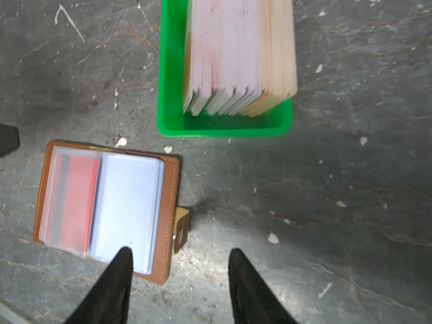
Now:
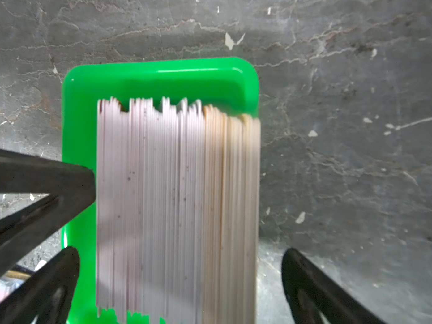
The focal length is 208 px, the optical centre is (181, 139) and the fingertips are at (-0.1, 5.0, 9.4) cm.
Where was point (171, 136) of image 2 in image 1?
out of view
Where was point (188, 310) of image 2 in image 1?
[252, 74]
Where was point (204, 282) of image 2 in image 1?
[262, 54]
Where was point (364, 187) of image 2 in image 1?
[361, 40]
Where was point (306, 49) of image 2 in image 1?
out of view
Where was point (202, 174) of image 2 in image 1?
out of view
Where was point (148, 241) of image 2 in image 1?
[225, 41]
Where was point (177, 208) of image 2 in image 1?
[242, 19]
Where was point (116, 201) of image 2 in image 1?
[204, 24]
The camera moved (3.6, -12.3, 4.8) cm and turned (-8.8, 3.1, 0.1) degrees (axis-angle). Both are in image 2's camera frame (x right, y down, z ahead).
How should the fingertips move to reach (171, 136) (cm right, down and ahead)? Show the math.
Match in image 1: out of view, so can't triangulate
Depth ~ 8.2 cm
Right of the camera = (x - centre x) * depth / focal length = (171 - 181) * 8.2 / 208 = -0.4 cm
Down from the camera = (y - centre y) * depth / focal length = (136 - 139) * 8.2 / 208 = -0.1 cm
From the fingertips = (right, down, depth) - fingertips = (-0.4, -0.1, 8.2) - (-0.1, 5.0, 9.4) = (-0.3, -5.1, -1.2) cm
Between the fingers? no
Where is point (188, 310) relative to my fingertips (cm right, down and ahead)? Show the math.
Match in image 1: (252, 74)
Lens distortion: small
Without the rotation = (252, 74) rotated by (8.8, -3.1, -0.1) degrees = (243, 38)
Parallax in y = 38 - 310 = -272 px
Pixels from centre = 38 - 139 = -101 px
Depth = (focal length * move down - pixels from centre * move ahead) / parallax = (208 * (-12.3) - (-101) * 4.8) / (-272) = (-2558.4 - (-484.8)) / (-272) = -2073.6 / (-272) = 7.6 cm
Right of the camera ~ 0.3 cm
Down from the camera ~ 5.9 cm
From the fingertips = (right, down, depth) - fingertips = (0.3, 5.9, 7.6) - (-0.1, 5.0, 9.4) = (0.4, 0.9, -1.8) cm
Between the fingers? yes
